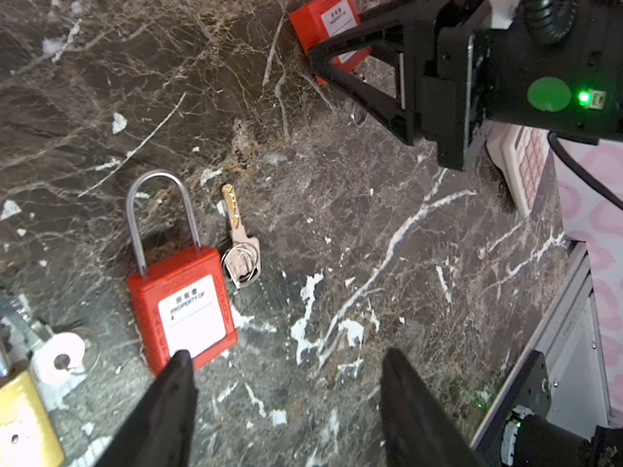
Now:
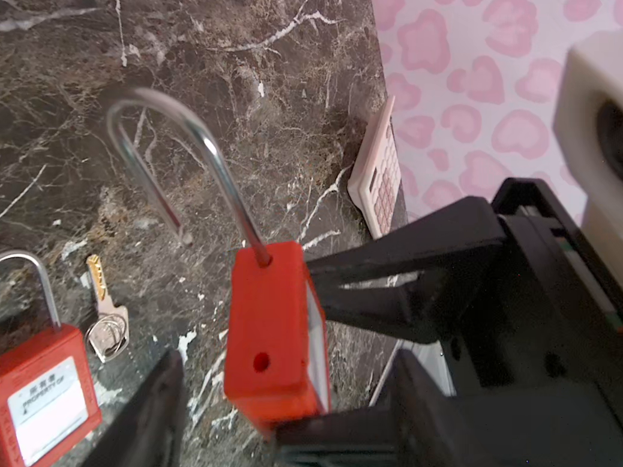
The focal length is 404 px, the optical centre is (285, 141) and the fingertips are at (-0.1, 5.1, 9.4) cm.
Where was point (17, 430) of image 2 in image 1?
[166, 332]
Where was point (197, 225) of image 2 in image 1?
[325, 167]
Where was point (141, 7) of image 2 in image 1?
out of view
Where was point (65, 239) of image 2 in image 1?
[203, 166]
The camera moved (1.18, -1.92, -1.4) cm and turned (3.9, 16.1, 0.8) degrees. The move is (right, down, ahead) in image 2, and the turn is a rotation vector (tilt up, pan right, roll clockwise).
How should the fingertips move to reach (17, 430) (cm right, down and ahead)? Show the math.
Match in image 1: (166, 332)
Lens distortion: small, but non-square pixels can throw off triangulation
Estimated depth ≈ 16.2 cm
Right of the camera ≈ -10.7 cm
Down from the camera ≈ 10.9 cm
Offset = (right, down, depth) - fingertips = (-10.7, 10.9, 16.2) - (-0.1, 5.1, 9.4) = (-10.6, 5.8, 6.8) cm
Would the fingertips close on that exact spot? no
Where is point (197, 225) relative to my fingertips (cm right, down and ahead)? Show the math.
Match in image 1: (325, 167)
Lens distortion: small, but non-square pixels can throw off triangulation
Estimated depth ≈ 27.4 cm
Right of the camera ≈ -5.9 cm
Down from the camera ≈ 5.3 cm
Offset = (right, down, depth) - fingertips = (-5.9, 5.3, 27.4) - (-0.1, 5.1, 9.4) = (-5.8, 0.2, 18.0) cm
Would the fingertips close on that exact spot? no
